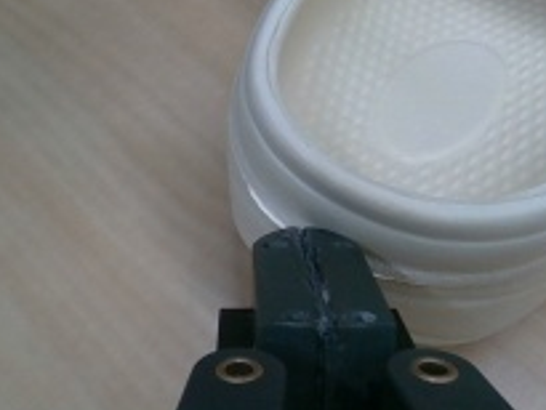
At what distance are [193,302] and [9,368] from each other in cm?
5.2

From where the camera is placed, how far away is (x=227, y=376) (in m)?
0.070

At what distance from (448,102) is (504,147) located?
0.020 metres

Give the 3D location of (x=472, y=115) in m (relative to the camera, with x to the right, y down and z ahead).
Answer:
(0.046, -0.020, 0.138)

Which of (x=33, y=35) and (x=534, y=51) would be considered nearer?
(x=534, y=51)

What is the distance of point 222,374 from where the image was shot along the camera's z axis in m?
0.071

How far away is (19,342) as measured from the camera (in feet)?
0.504

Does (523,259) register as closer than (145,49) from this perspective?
Yes

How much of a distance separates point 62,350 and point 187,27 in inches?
4.76

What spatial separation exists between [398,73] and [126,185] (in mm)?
86

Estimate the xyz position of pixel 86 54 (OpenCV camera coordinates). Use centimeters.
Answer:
(-6.6, -5.3, 20.7)

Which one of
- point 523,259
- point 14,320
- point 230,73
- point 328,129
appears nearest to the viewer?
point 523,259

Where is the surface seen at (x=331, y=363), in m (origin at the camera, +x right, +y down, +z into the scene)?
(0.008, 0.022, 0.077)

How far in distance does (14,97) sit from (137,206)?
2.58 inches

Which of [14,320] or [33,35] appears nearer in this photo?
[14,320]

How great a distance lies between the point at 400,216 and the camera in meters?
0.097

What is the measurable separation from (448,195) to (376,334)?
52mm

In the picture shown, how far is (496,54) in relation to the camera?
0.491 feet

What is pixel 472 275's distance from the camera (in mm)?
105

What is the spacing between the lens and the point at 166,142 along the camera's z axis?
0.609 feet

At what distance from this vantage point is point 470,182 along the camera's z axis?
0.123 m

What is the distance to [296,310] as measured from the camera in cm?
8.1

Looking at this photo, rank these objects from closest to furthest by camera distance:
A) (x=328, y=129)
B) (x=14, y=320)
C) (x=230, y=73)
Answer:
(x=328, y=129) < (x=14, y=320) < (x=230, y=73)
